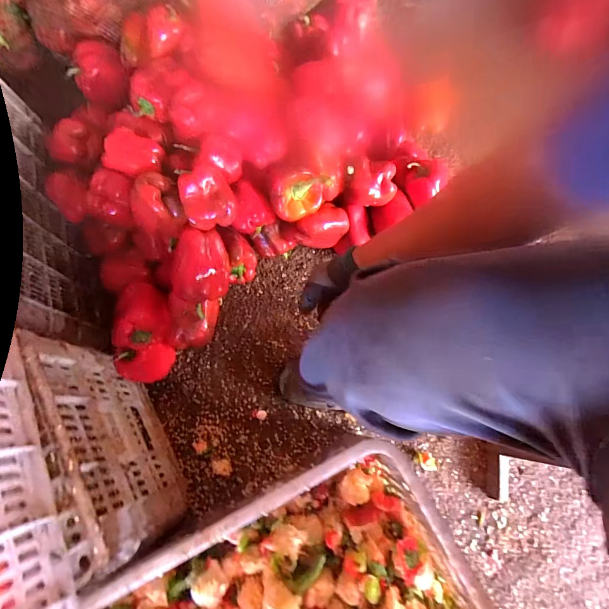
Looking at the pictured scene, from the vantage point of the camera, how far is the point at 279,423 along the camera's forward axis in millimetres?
704

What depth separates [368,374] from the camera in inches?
9.37

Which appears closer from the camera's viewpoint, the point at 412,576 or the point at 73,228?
the point at 412,576

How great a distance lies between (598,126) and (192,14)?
1.080 m

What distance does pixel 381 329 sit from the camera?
0.773 feet

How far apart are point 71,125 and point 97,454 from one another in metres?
0.605

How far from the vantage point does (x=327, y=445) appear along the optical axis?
68.3 centimetres

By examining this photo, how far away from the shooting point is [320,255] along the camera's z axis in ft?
2.662

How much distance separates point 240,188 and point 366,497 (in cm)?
54.4

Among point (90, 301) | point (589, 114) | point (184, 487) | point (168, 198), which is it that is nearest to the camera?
point (168, 198)

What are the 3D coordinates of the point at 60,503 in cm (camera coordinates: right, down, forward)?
(-28.5, 23.3, 42.8)

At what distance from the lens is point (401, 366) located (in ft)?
0.752

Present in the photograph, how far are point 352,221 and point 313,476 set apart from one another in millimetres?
521

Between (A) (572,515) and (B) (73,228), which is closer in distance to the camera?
(A) (572,515)

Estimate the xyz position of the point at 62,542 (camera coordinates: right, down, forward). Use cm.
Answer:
(-27.0, 26.5, 40.9)

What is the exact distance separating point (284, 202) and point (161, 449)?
50.7 centimetres

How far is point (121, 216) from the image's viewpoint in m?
0.626

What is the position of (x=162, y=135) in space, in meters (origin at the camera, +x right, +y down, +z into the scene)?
(-0.251, -0.299, 0.647)

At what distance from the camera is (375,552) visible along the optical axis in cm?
49.4

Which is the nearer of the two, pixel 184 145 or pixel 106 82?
pixel 184 145

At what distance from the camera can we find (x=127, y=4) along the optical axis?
80.0 cm

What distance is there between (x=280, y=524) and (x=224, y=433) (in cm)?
24.1

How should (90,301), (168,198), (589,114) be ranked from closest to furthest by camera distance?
(168,198) < (90,301) < (589,114)
